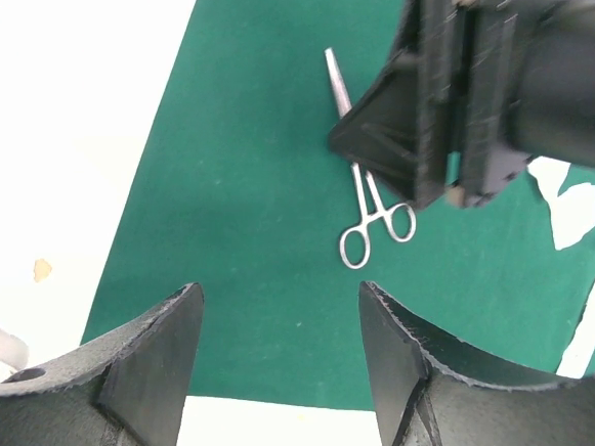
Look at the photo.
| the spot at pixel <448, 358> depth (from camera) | 0.079 m |
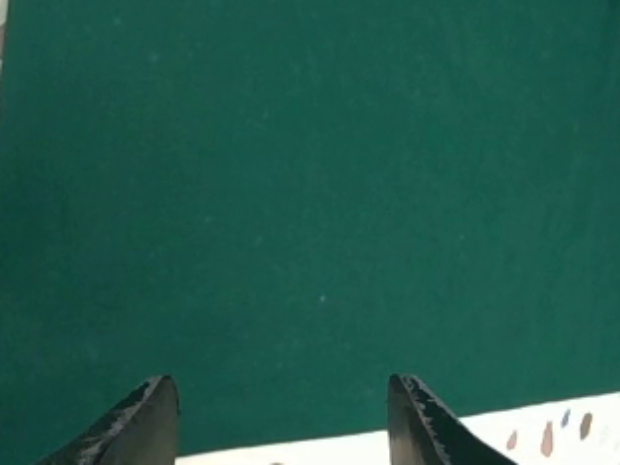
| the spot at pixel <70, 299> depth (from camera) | 0.214 m |
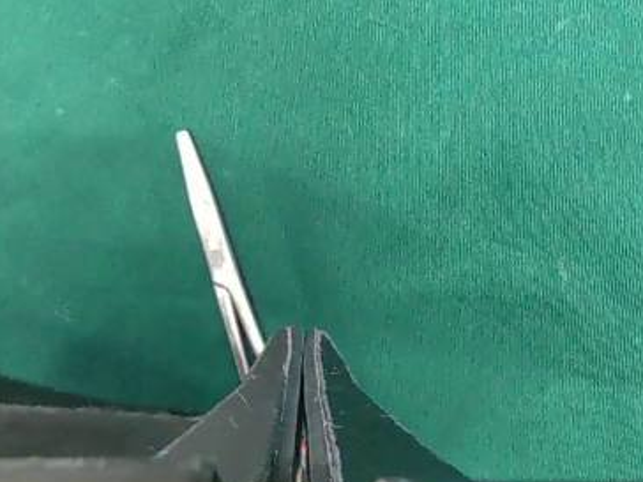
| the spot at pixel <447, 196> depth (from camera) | 0.176 m |
